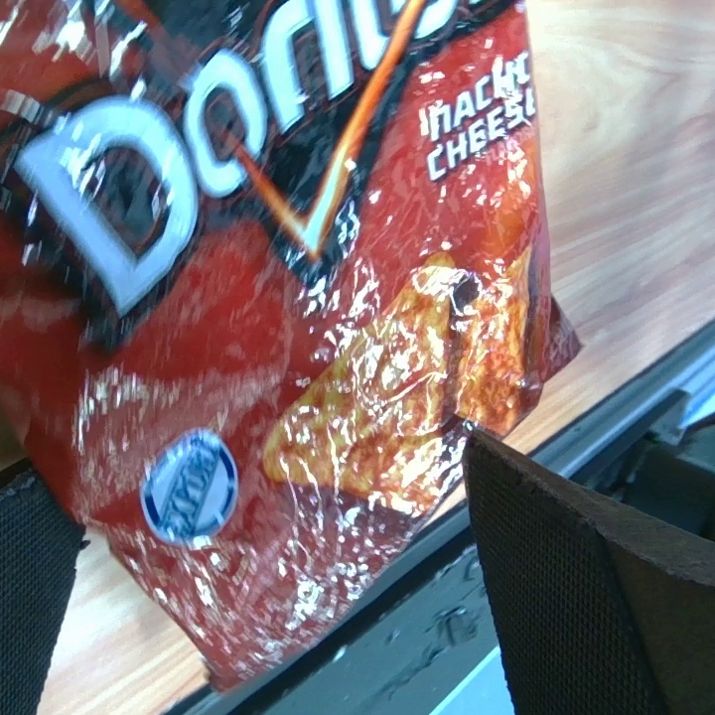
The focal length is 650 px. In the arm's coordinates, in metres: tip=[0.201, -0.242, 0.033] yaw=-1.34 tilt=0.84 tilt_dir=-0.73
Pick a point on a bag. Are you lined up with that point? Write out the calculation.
Bag: pixel (202, 309)
Where the gripper would land, going straight down: (198, 398)
Offset right in the picture ≈ -0.021 m
Offset up in the picture ≈ 0.040 m
Picture right, in the arm's axes = (cos(yaw), sin(yaw)) = (cos(-1.34), sin(-1.34)) = (0.229, -0.973)
Picture up, in the arm's axes = (-sin(yaw), cos(yaw)) = (0.973, 0.229)
Move = offset right · picture right + offset up · picture up = -0.021 · (0.229, -0.973) + 0.040 · (0.973, 0.229) = (0.034, 0.030) m
New position = tip + move = (0.201, -0.242) + (0.034, 0.030) = (0.235, -0.212) m
Length of the move = √(0.034² + 0.030²) = 0.045 m
Lined up (within 0.02 m)? 0.045 ≥ 0.02, so no
